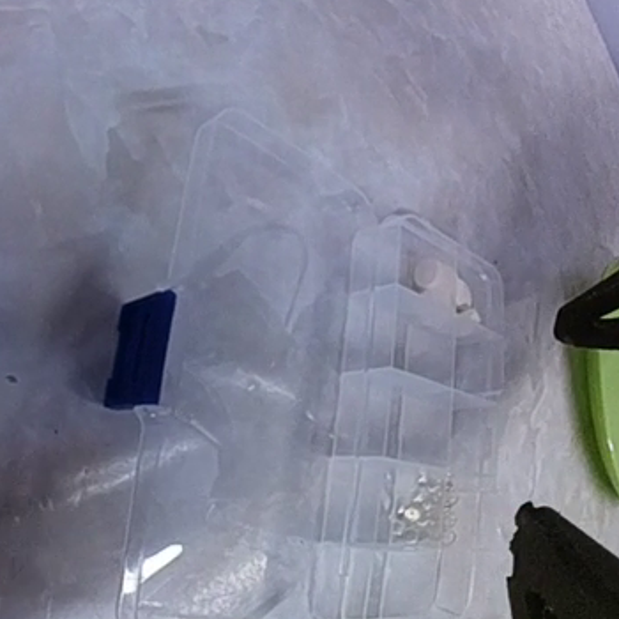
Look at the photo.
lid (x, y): x=221, y=423
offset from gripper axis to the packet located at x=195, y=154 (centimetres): Not in this picture.
